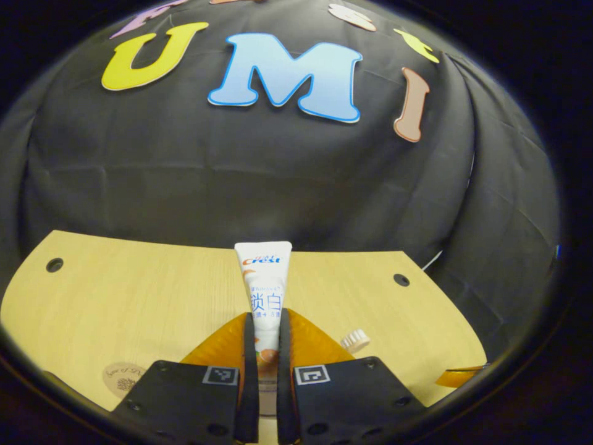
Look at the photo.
**Question:** Depth to the surface at (344, 366), please.
**Answer:** around 2.5 in

**Question:** Estimate how far from the lens the surface at (215, 350) is.
**Answer:** around 3.1 in

**Question:** What's the camera-distance offset of the surface at (322, 221) beyond the surface at (165, 267)?
**Answer:** around 11.9 in

**Question:** Work out how far the surface at (317, 170) is from the camera's viewpoint.
**Answer:** around 22.1 in

**Question:** From the camera's point of view, which is nearer: the surface at (335, 215) or the surface at (275, 146)?
**Answer:** the surface at (275, 146)

